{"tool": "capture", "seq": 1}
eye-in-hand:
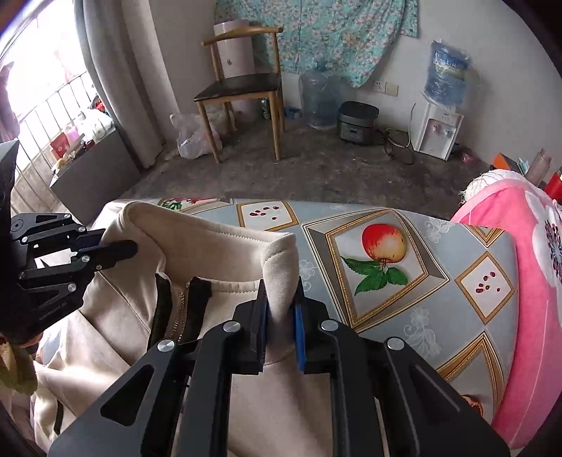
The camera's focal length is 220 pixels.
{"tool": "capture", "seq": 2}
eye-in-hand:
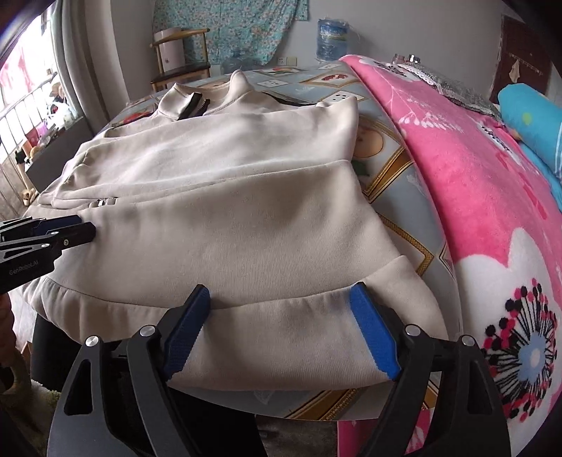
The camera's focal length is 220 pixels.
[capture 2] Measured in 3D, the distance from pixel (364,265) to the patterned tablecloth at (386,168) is twelve centimetres.
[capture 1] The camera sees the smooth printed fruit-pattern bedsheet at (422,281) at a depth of twenty centimetres.
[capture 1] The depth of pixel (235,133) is one hundred thirty-five centimetres.
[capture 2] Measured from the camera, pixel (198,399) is ten centimetres away.
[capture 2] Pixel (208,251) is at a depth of fourteen centimetres.
